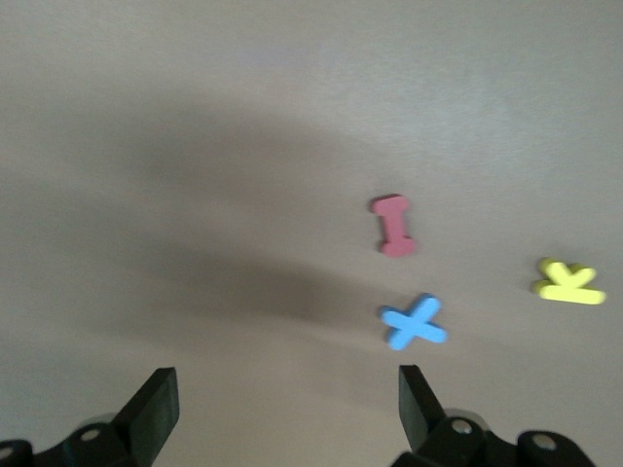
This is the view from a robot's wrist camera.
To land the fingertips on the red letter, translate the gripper 52 mm to the right, 60 mm up and 37 mm forward.
